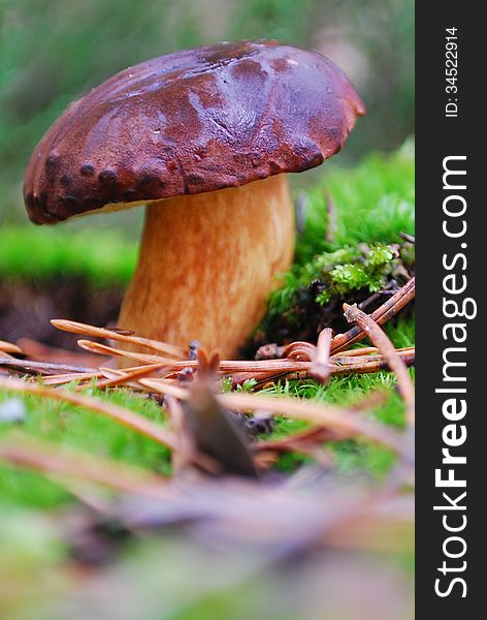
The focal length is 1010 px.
[INFO] range the mushroom stem at (209, 264) to the mushroom at (197, 178): 43 millimeters
[INFO] dist the dry stick at (297, 412) to the fallen twig at (387, 354): 31 millimeters
[INFO] closer: the dry stick at (297, 412) or the mushroom at (197, 178): the dry stick
